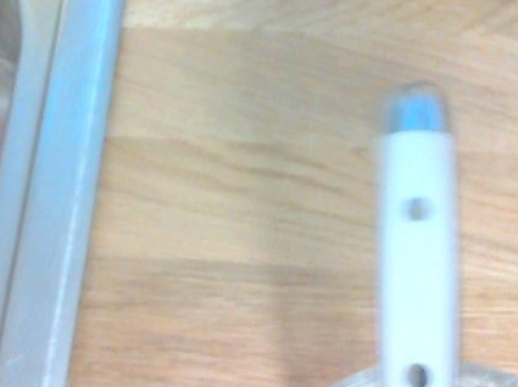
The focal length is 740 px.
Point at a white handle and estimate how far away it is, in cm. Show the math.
Location: (417, 202)
Edge pixels: (381, 268), (458, 266)
Size in the image = √((458 - 381)² + (268 - 266)²) = 77 px
True size ≈ 1.4 cm
Depth = focal length · true size / size in the image = 740 · 1.4 / 77 = 13.5 cm
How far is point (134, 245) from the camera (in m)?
0.293
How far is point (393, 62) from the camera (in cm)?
30.4
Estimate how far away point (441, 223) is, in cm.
13.9
